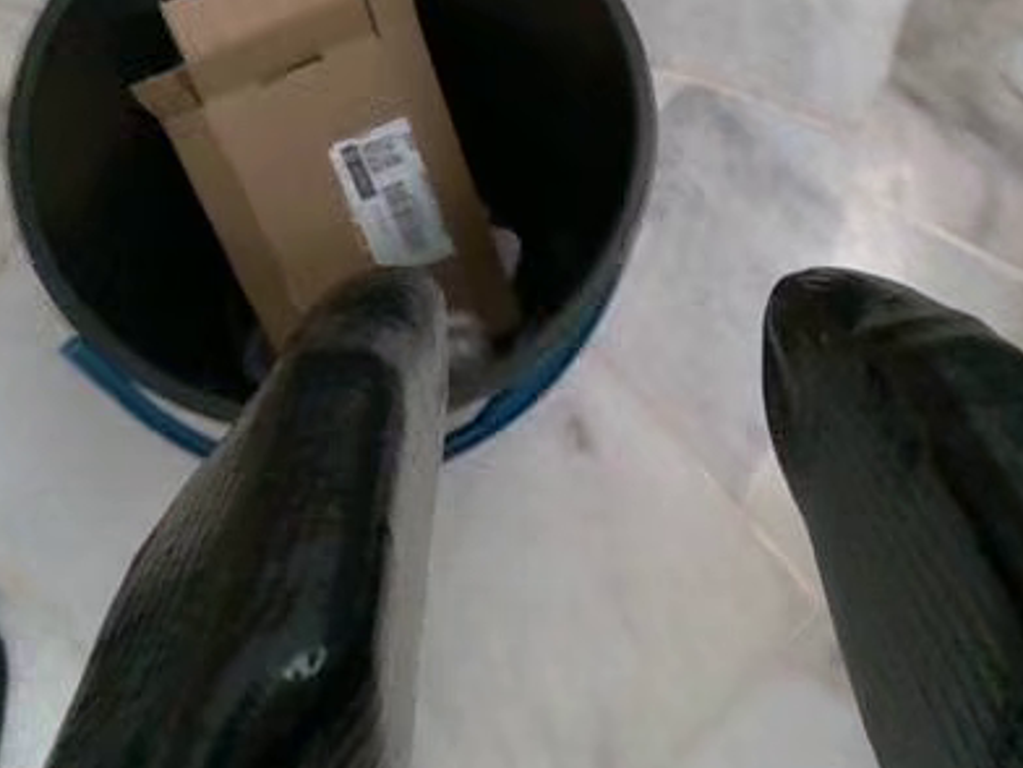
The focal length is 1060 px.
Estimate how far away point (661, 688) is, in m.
0.658
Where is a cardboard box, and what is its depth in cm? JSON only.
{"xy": [301, 108], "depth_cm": 58.3}
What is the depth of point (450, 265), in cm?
65.6
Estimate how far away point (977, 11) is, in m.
0.810
